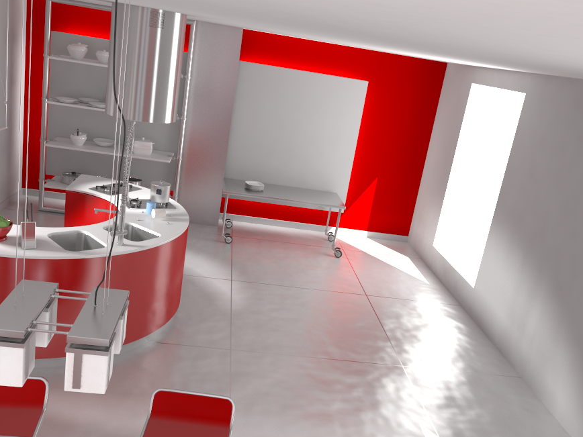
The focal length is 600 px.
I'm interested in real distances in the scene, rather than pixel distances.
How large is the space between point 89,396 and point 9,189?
4.49 metres

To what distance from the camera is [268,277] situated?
6639 mm

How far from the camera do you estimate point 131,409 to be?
398 cm

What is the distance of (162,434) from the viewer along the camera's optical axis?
2.66 m

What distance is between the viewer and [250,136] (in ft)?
25.8

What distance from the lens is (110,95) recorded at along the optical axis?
525cm

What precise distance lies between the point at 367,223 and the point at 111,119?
12.5 ft

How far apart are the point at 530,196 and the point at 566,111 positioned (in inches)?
32.8

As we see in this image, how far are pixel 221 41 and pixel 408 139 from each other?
2890mm

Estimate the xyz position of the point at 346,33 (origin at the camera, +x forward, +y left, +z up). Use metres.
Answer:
(3.42, -0.32, 1.06)

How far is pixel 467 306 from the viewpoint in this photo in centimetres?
658

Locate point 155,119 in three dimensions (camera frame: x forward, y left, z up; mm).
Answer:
(5275, 1203, 872)

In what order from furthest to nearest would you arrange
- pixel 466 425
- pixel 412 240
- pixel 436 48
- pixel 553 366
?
pixel 412 240 > pixel 553 366 > pixel 466 425 > pixel 436 48

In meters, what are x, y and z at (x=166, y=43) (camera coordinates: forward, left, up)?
(5.12, 1.07, 1.50)

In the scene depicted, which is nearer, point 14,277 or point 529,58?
point 529,58

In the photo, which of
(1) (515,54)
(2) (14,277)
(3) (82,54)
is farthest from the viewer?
(3) (82,54)

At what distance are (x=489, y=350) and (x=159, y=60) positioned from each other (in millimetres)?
4078

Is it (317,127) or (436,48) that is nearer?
(436,48)

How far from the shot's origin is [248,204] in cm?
845

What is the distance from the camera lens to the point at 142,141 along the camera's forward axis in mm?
7366

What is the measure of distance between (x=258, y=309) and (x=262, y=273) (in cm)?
97

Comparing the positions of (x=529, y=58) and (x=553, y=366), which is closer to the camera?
(x=529, y=58)

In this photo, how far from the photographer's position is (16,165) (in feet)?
25.5
